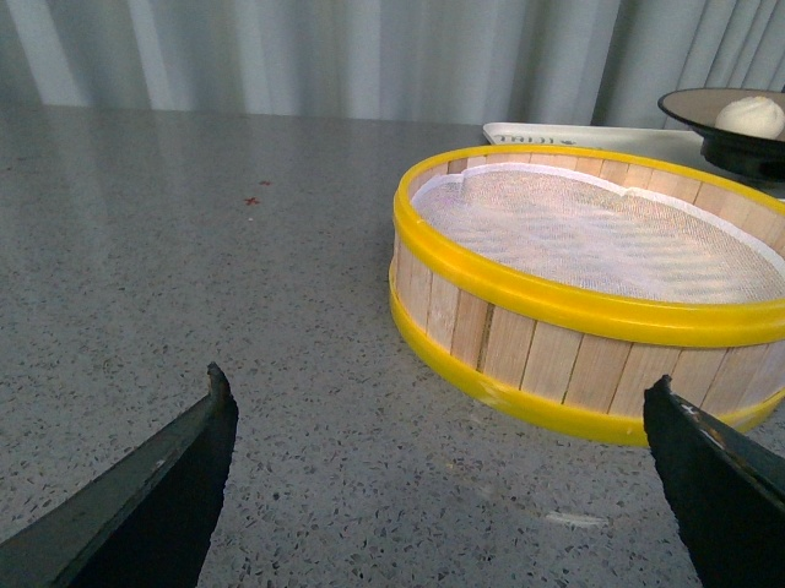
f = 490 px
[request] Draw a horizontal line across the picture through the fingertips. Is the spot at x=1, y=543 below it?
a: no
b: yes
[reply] b: yes
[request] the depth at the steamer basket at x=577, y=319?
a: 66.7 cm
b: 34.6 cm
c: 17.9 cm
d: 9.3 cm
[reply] c: 17.9 cm
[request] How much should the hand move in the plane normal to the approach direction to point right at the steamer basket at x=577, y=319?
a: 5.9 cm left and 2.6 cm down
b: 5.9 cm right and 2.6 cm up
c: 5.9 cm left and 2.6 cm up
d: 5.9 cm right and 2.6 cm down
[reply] d: 5.9 cm right and 2.6 cm down
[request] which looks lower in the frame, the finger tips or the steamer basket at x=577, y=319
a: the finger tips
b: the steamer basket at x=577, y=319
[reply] a: the finger tips
